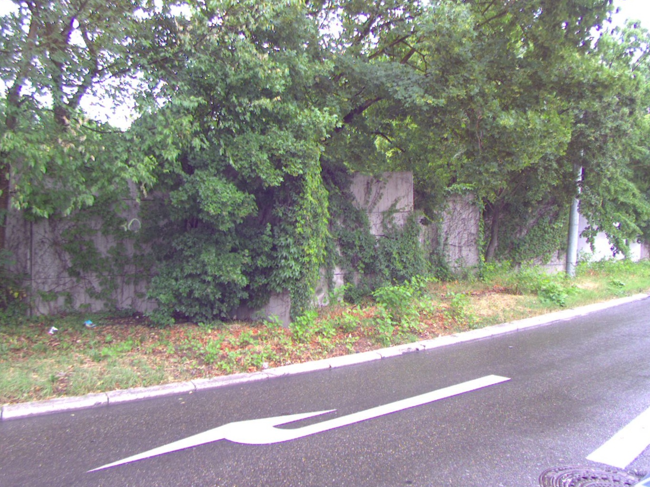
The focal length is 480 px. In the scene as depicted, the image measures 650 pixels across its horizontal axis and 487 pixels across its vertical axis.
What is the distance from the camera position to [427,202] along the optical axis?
14.1 metres

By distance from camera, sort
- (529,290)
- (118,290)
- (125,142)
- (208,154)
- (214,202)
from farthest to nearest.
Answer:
1. (529,290)
2. (118,290)
3. (208,154)
4. (214,202)
5. (125,142)

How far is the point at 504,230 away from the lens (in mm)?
20112

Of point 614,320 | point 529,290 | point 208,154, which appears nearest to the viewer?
point 208,154

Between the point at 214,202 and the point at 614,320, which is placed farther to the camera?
the point at 614,320

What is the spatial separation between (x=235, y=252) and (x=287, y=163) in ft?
5.30

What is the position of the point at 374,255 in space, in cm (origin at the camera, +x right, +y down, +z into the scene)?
(119, 30, 1185)

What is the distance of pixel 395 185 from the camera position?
12328mm

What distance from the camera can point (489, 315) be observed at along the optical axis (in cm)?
1016

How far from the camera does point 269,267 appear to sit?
28.1 feet

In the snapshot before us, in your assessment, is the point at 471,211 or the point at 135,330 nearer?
the point at 135,330

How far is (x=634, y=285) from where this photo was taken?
17.6 m

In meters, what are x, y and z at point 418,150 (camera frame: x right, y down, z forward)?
(2.76, -2.70, 14.82)

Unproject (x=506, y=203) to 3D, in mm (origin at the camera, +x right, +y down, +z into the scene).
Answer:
(7161, -1524, 20032)

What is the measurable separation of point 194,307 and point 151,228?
2276mm

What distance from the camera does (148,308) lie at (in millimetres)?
7862

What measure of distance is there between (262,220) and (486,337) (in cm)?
457

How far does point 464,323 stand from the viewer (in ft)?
31.7

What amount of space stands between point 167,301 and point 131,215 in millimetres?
2778

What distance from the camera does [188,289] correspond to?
24.8 ft

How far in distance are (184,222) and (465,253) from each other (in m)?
10.7

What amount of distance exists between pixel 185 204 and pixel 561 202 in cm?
1724

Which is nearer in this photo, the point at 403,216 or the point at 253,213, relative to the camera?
the point at 253,213
